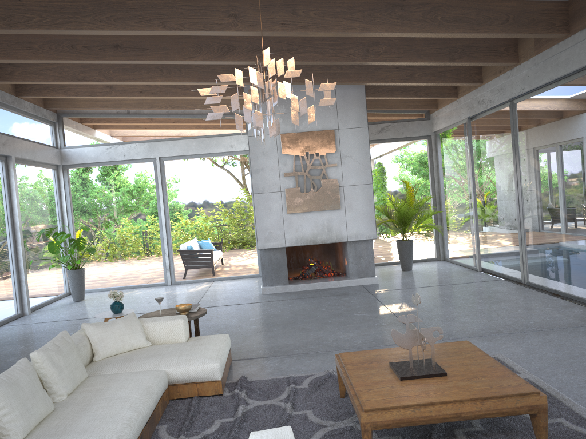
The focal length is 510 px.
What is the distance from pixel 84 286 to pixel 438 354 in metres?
7.78

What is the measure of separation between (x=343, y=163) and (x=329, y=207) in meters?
0.78

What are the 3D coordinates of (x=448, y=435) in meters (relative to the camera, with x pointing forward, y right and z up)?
(3.13, 0.96, -1.33)

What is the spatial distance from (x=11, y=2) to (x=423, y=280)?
696 centimetres

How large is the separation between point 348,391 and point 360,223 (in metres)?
5.58

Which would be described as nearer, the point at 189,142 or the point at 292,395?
the point at 292,395

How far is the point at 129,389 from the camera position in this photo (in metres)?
3.53

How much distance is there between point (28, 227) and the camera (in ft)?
29.7

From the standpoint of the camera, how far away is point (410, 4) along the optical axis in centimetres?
562

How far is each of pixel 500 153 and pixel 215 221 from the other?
5.69m

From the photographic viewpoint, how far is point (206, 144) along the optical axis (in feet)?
34.7

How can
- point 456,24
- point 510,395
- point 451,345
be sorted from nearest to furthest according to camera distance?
point 510,395
point 451,345
point 456,24

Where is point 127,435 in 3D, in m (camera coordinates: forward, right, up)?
(2.94, -0.96, -1.25)

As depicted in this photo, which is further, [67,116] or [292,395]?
[67,116]

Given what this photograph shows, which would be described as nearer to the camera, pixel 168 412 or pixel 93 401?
pixel 93 401

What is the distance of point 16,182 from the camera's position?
335 inches

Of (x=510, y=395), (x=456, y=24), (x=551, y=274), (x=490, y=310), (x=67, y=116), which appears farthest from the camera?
(x=67, y=116)

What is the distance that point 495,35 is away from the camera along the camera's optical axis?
5717mm

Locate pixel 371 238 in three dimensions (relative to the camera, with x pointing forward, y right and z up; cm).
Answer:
(867, 133, -32)

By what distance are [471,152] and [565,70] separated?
312cm

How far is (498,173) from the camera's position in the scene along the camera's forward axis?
816 centimetres

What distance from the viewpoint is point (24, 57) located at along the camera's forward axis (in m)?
6.59

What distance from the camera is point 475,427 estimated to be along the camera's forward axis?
10.5 feet
